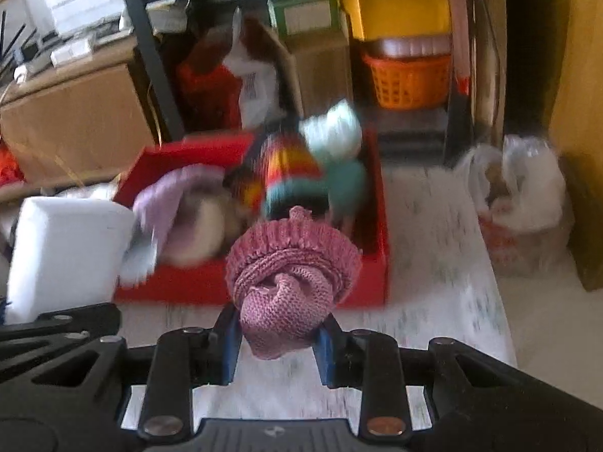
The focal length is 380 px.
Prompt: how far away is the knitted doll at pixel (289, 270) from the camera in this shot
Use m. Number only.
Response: 0.125

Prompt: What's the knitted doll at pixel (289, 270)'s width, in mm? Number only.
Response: 42

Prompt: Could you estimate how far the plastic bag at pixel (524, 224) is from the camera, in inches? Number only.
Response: 16.7

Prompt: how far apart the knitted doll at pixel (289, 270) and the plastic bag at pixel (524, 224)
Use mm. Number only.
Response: 443

